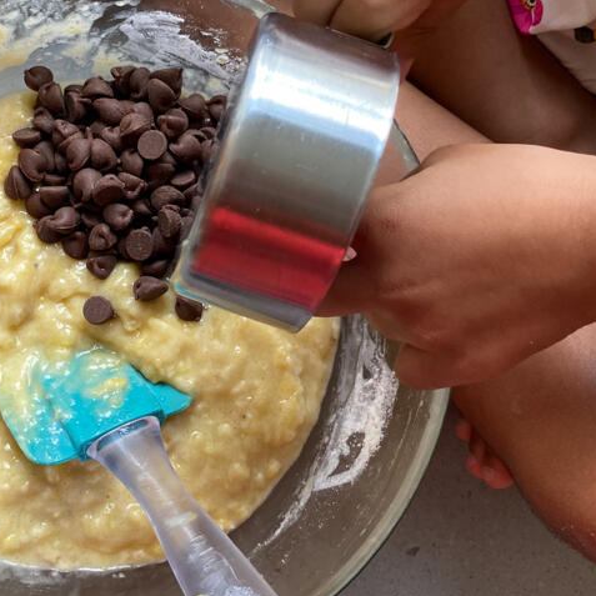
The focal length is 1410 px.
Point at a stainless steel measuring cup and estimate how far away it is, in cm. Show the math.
Position in the image: (294, 171)
Edge pixels: (239, 311), (346, 36)
Size in the image = sqrt((346 - 239)**2 + (311 - 36)**2) = 295 px
Real size ~ 8.2 cm
Depth = focal length * real size / size in the image = 1410 * 8.2 / 295 = 39.2 cm
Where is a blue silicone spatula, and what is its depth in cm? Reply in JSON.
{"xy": [185, 536], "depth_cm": 47.0}
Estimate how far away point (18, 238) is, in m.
0.523
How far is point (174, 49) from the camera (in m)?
0.559
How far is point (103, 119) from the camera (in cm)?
52.5
